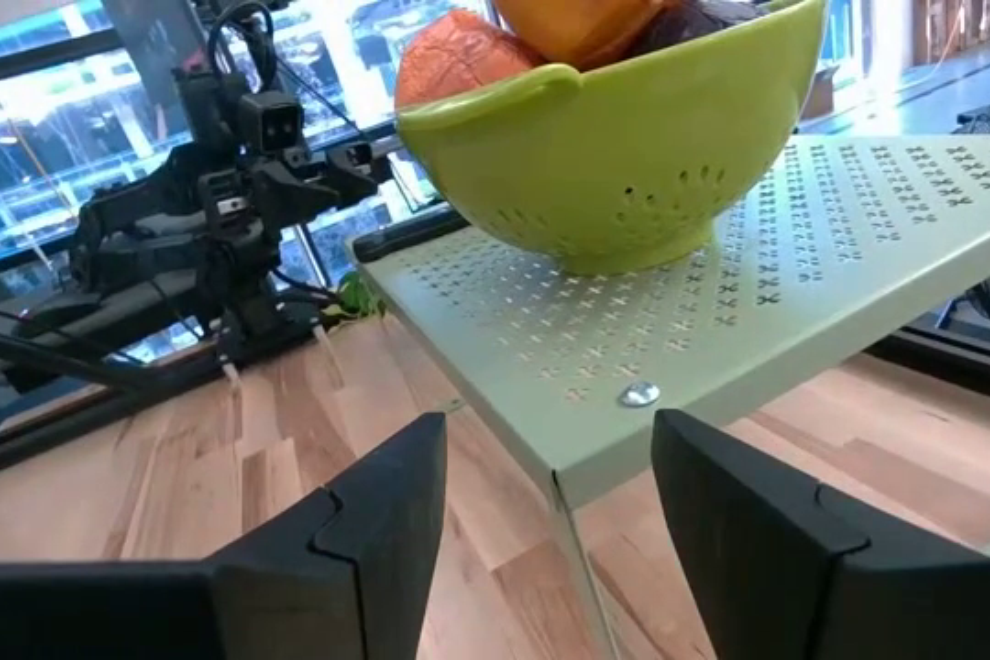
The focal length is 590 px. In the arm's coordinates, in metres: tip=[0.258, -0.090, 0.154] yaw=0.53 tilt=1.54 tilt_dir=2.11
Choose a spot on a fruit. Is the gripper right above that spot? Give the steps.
Fruit: pixel (545, 28)
Spot straight below the gripper: below the image
Gap right in the image ≈ 0.024 m
Gap up in the image ≈ 0.100 m
Image right, in the arm's axes = (cos(yaw), sin(yaw)) = (cos(0.53), sin(0.53)) = (0.863, 0.506)
Image up, in the arm's axes = (-sin(yaw), cos(yaw)) = (-0.506, 0.863)
Move = gap right · image right + gap up · image up = 0.024 · (0.863, 0.506) + 0.100 · (-0.506, 0.863) = (-0.030, 0.098) m
Target = tip + move = (0.258, -0.090) + (-0.030, 0.098) = (0.228, 0.008) m
Distance to move = √((-0.030)² + 0.098²) = 0.102 m
Lined up (within 0.02 m)? 0.102 ≥ 0.02, so no
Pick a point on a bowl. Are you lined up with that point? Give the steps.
Bowl: pixel (640, 136)
Spot straight below the gripper: below the image
Gap right in the image ≈ 0.039 m
Gap up in the image ≈ 0.070 m
Image right, in the arm's axes = (cos(yaw), sin(yaw)) = (cos(0.53), sin(0.53)) = (0.863, 0.506)
Image up, in the arm's axes = (-sin(yaw), cos(yaw)) = (-0.506, 0.863)
Move = gap right · image right + gap up · image up = 0.039 · (0.863, 0.506) + 0.070 · (-0.506, 0.863) = (-0.002, 0.080) m
Target = tip + move = (0.258, -0.090) + (-0.002, 0.080) = (0.256, -0.010) m
Distance to move = √((-0.002)² + 0.080²) = 0.080 m
Lined up (within 0.02 m)? 0.080 ≥ 0.02, so no
